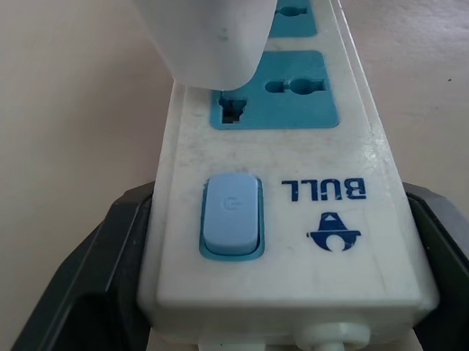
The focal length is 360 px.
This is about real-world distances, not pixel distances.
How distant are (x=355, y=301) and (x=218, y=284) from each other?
25 mm

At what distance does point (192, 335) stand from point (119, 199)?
34 mm

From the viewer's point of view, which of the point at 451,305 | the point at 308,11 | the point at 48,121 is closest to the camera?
the point at 451,305

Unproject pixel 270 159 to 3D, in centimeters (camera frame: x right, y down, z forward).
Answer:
(0.8, -0.4, 8.2)

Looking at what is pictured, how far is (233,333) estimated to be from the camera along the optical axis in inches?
2.96

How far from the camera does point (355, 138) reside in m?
0.085

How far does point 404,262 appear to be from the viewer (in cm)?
6.7

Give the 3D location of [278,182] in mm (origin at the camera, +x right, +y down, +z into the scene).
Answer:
(10, 2, 78)

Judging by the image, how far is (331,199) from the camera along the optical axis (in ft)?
0.246

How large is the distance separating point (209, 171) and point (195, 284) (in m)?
0.026

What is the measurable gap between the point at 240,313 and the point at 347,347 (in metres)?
0.024

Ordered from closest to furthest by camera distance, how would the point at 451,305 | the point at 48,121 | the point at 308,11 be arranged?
the point at 451,305 < the point at 308,11 < the point at 48,121

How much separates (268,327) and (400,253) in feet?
0.098

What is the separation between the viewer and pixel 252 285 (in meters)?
0.065

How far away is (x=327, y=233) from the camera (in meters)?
0.070

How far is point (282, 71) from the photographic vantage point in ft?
0.327

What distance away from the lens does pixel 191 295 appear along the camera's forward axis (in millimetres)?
64

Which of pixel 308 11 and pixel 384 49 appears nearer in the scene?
pixel 308 11

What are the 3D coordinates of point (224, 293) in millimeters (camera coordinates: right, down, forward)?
(-2, 22, 65)

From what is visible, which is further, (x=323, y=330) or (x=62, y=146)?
(x=62, y=146)

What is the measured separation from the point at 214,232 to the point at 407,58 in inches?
5.56

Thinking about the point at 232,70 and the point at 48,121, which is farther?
the point at 48,121

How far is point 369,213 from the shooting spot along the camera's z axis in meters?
0.072
